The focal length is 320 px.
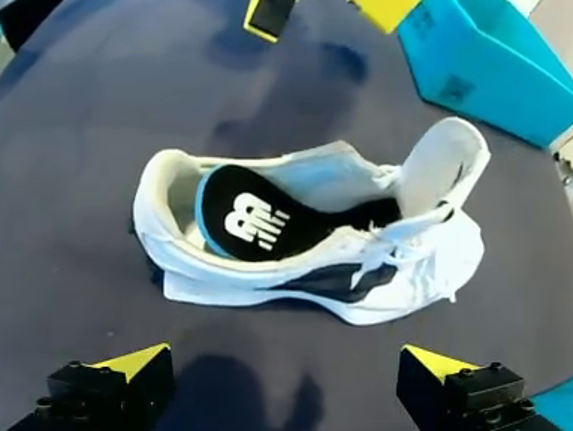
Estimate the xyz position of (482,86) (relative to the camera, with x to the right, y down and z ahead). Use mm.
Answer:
(270, -185, 351)

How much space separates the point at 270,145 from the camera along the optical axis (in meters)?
0.312

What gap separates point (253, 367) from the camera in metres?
0.225

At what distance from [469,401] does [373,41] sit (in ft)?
1.692

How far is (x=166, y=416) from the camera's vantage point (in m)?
0.195

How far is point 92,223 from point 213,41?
28.3 centimetres

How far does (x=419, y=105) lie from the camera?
1.287 ft

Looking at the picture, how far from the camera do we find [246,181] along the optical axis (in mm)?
193

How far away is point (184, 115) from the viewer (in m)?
0.310

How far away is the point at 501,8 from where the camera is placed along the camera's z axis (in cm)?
49.5

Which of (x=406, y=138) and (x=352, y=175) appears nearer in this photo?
(x=352, y=175)

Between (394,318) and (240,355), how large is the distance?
0.437 feet

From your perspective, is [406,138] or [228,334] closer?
[228,334]

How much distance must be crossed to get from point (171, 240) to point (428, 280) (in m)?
0.184

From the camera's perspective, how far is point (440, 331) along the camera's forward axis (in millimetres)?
264

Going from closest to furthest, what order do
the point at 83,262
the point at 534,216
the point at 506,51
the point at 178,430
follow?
the point at 178,430
the point at 83,262
the point at 506,51
the point at 534,216

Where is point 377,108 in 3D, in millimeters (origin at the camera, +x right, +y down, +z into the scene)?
(114, -135, 369)

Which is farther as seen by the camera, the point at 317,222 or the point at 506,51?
the point at 506,51

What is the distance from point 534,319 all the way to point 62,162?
576mm

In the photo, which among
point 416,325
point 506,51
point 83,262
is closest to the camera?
point 83,262

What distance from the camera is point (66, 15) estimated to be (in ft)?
1.218

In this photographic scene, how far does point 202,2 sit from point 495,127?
518mm

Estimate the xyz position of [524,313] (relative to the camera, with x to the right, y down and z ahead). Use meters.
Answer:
(0.292, 0.114, 0.291)
